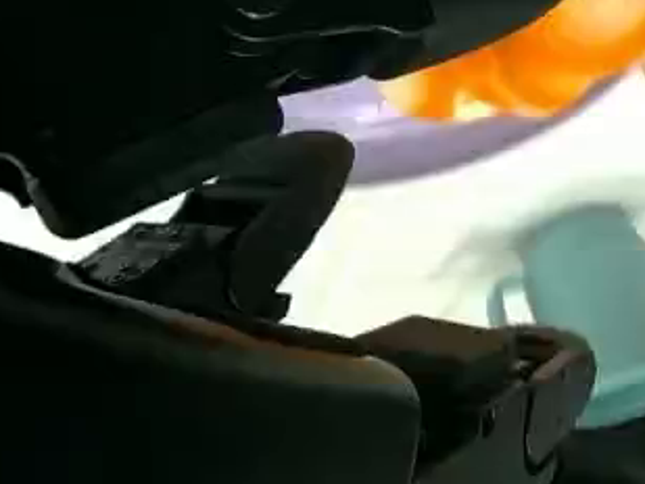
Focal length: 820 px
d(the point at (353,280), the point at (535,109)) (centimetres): 19.6
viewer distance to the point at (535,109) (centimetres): 25.8
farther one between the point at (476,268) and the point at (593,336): point at (476,268)
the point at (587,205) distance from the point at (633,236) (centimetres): 3.1
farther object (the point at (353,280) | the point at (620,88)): point at (353,280)
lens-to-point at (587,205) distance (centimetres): 41.3
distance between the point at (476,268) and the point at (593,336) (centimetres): 8.5
